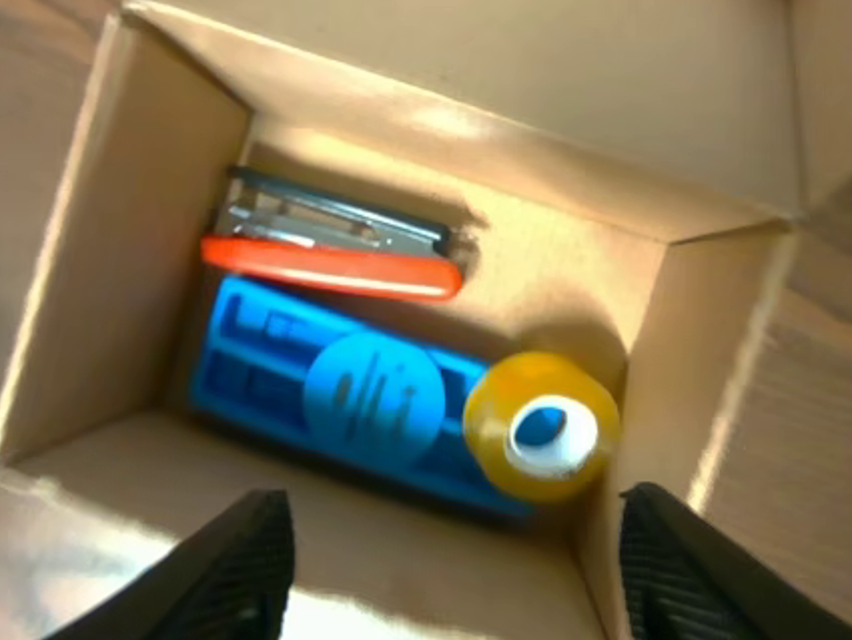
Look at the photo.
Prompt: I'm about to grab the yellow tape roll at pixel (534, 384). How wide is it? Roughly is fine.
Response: 6 cm

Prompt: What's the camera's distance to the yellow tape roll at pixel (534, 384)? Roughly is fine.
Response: 24 cm

